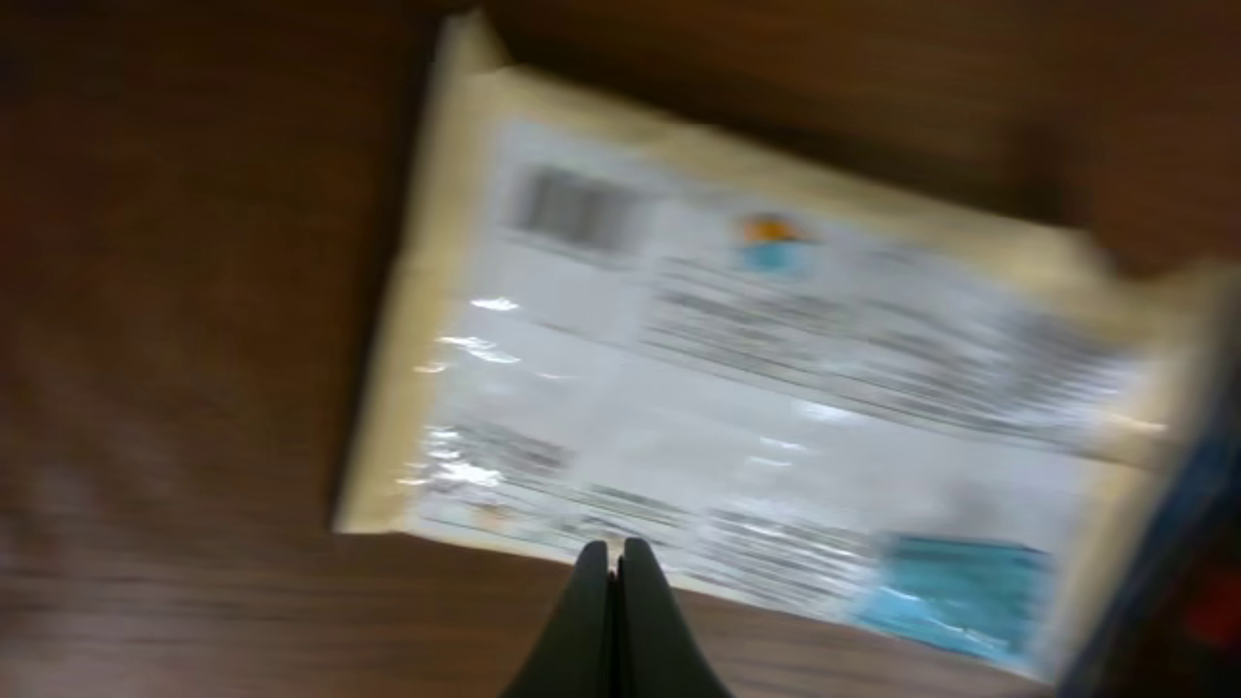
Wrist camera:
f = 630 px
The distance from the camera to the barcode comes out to 17.2cm.
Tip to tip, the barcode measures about 3.0cm.
